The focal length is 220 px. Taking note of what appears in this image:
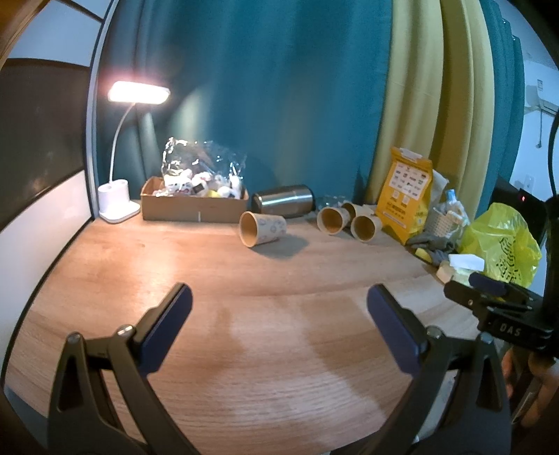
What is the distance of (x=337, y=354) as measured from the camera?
0.245 m

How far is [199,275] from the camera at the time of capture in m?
0.335

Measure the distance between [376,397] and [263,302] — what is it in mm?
217

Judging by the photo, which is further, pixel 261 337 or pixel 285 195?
pixel 285 195

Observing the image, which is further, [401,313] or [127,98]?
[127,98]

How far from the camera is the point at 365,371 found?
0.219 metres

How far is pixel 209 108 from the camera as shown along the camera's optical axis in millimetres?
457

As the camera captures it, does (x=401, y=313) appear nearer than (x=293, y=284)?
Yes

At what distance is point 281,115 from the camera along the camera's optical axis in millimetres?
519

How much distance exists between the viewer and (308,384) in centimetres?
20.0

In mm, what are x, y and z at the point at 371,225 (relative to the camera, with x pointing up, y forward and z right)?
(4, 526, 244)

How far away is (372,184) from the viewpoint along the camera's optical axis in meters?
0.711

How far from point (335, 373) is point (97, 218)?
595 millimetres

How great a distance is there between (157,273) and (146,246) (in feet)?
0.290

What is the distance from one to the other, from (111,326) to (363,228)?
590 mm

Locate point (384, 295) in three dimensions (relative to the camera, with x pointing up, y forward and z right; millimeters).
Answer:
(-34, 94, 53)

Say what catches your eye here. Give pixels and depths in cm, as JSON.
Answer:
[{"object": "wooden table", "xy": [244, 315], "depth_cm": 28.3}, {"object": "paper cup", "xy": [262, 229], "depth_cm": 41.5}]

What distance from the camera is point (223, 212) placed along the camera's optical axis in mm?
495
